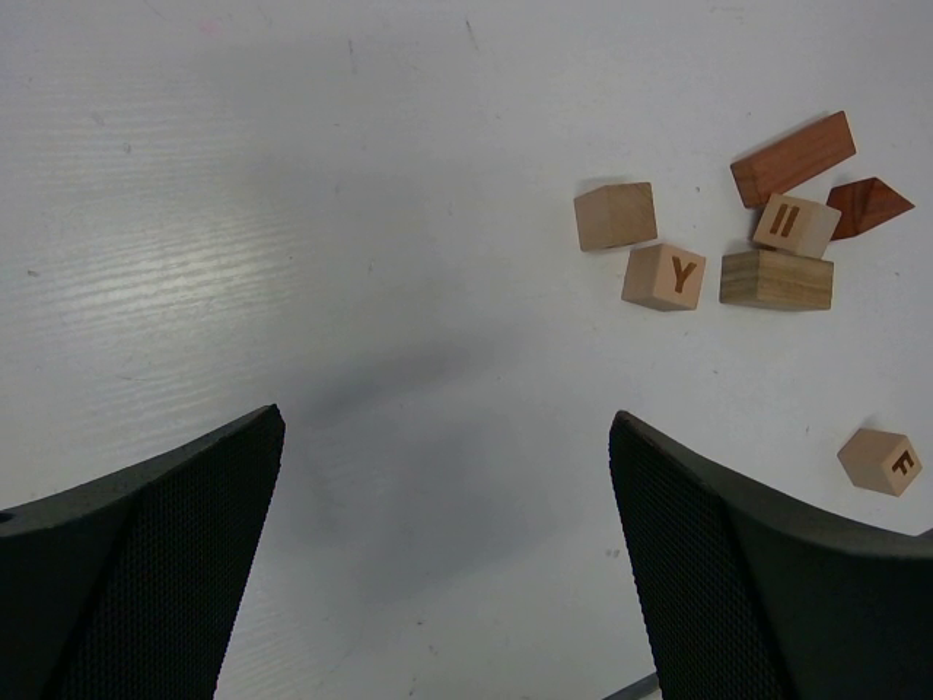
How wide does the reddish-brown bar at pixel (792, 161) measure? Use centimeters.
roughly 3.1 cm
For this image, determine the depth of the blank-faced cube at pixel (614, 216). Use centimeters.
roughly 29.1 cm
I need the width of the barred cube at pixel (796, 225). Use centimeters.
roughly 4.1 cm
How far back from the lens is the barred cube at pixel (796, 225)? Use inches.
roughly 13.1 in
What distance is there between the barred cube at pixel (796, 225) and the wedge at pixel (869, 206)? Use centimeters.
roughly 6.1 cm
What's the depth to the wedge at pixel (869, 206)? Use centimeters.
roughly 35.1 cm
